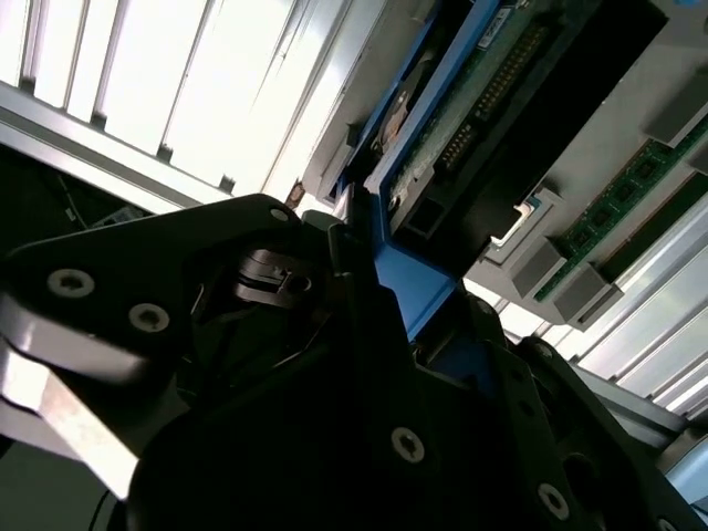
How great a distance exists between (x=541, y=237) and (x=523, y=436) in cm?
21.1

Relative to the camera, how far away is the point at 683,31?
0.21m

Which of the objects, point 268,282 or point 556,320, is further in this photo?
point 556,320

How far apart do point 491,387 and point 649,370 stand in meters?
0.31

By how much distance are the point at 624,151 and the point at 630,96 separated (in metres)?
0.03

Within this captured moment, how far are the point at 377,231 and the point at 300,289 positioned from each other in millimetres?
31

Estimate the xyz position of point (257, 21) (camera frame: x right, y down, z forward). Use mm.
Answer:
(-49, -124, 222)

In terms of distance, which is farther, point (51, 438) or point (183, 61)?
point (183, 61)

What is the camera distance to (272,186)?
26.7 cm

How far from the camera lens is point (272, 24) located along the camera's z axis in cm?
22.3

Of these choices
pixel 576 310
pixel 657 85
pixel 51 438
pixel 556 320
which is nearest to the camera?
pixel 51 438

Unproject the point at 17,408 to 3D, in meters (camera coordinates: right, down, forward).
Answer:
(-0.056, 0.024, 0.073)

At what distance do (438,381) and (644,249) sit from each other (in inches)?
9.02

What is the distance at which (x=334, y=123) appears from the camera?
0.800ft

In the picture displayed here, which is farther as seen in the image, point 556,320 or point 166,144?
point 556,320

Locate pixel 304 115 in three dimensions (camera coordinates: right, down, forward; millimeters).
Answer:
(-27, -83, 245)

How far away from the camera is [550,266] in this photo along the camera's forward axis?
25.6cm

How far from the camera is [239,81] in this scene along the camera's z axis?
0.24 metres

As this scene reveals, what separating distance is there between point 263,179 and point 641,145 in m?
0.21

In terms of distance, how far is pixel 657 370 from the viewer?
32.9 centimetres

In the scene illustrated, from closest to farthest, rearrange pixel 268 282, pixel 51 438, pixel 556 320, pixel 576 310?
pixel 51 438
pixel 268 282
pixel 576 310
pixel 556 320

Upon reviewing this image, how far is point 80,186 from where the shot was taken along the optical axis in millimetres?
1150

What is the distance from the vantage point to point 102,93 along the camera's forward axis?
242mm
